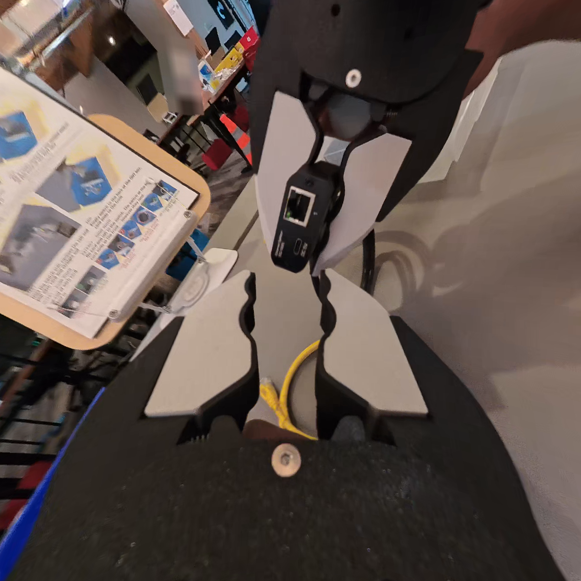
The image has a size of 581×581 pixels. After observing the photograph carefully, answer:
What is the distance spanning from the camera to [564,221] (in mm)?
191

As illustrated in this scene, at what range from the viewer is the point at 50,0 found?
11.314ft

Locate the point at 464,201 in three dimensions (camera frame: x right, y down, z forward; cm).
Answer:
(18.1, -9.3, 25.4)

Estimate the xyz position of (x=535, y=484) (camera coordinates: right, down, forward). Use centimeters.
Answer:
(13.8, 10.9, 13.7)

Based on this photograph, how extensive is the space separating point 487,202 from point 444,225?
40 mm

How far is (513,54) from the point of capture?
31.9 cm

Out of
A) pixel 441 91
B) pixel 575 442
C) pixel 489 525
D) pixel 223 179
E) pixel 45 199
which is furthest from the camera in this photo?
pixel 223 179

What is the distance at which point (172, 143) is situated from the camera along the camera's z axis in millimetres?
4504

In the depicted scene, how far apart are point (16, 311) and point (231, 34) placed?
22.662 feet

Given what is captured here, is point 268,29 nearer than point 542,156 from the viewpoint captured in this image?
Yes

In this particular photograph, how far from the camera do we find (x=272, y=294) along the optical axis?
374 mm

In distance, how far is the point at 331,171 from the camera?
0.422 ft

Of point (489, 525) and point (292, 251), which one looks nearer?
point (489, 525)

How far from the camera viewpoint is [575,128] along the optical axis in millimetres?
222

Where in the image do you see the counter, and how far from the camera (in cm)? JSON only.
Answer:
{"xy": [471, 314], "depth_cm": 19.8}

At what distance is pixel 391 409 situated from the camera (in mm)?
62

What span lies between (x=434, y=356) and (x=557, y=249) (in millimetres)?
199

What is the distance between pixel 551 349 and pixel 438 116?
16.6cm
